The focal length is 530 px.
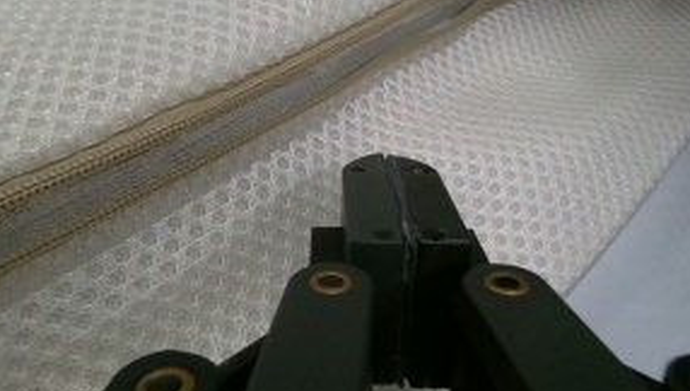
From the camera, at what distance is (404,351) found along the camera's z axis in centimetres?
8.1

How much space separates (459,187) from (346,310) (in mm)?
77

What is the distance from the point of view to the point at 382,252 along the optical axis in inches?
3.12

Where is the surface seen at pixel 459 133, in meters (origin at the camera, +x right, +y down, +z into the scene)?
(0.033, -0.018, 0.154)

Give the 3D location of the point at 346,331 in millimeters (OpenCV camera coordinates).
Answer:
(0, 16, 62)

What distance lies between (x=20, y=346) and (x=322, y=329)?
0.060m

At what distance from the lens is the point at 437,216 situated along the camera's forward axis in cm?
8.6

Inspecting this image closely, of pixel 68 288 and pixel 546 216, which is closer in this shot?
pixel 68 288

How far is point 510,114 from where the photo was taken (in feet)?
0.541

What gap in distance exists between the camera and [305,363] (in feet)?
0.188

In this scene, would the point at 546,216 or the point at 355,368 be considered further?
the point at 546,216

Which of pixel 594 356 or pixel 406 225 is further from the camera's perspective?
pixel 406 225

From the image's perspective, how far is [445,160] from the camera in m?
0.140

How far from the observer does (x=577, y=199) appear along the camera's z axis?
0.147 metres

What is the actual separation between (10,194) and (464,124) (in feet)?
0.390

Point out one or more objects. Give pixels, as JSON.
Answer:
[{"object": "beige zipper", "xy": [220, 133]}]

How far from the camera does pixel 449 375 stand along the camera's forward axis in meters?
0.081

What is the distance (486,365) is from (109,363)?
0.068 meters
